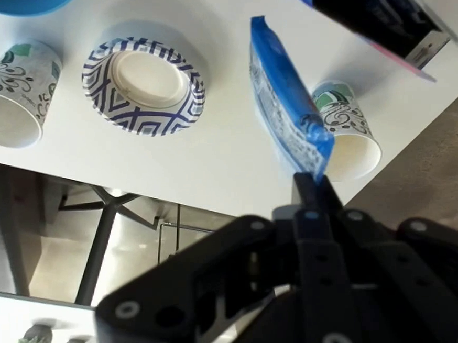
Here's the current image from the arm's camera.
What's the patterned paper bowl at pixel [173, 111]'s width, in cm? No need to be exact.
15 centimetres
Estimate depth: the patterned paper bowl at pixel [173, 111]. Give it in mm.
533 millimetres
